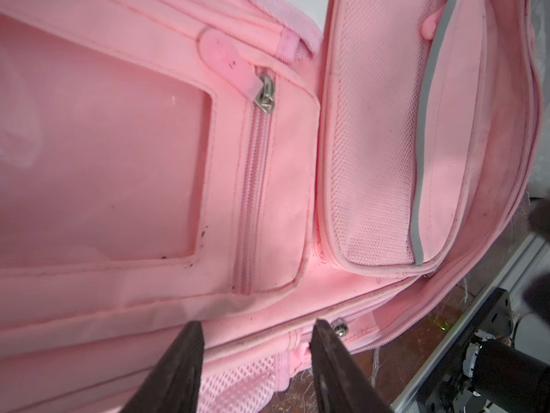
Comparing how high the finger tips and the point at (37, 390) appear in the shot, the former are higher.
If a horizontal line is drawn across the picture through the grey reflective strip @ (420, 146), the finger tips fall below it.
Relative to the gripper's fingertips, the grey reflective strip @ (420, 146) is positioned 11.5 cm to the right, 4.0 cm up and 10.3 cm forward.
